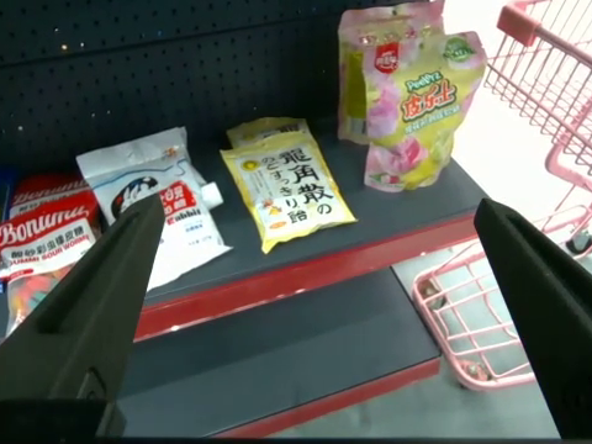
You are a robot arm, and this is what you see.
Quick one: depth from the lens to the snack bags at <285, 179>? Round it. 56 cm
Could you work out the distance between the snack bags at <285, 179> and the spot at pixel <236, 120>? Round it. 17 cm
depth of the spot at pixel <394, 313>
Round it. 89 cm
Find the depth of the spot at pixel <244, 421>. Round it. 75 cm
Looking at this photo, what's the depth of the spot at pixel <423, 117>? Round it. 53 cm
